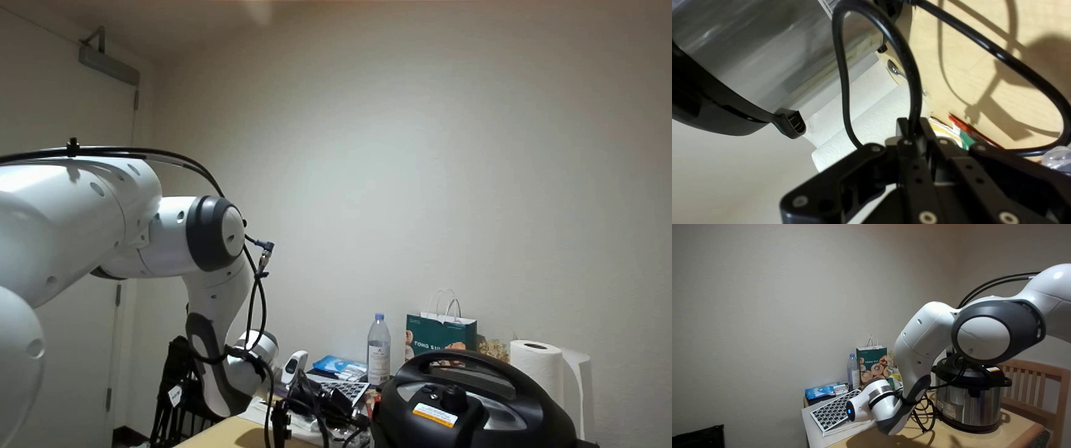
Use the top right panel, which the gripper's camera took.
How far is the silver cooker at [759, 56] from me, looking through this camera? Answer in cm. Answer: The silver cooker at [759, 56] lies at roughly 21.4 cm from the camera.
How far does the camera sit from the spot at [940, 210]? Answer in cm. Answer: Looking through the camera, the spot at [940, 210] is about 7.2 cm away.
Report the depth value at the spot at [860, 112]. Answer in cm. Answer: Along the camera's viewing axis, the spot at [860, 112] is 56.9 cm out.
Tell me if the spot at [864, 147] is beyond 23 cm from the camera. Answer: No
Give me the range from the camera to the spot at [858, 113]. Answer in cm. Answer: From the viewpoint of this photo, the spot at [858, 113] is 56.8 cm away.
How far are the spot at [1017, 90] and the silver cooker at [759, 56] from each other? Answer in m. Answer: As the crow flies, the spot at [1017, 90] to the silver cooker at [759, 56] is 0.242 m.
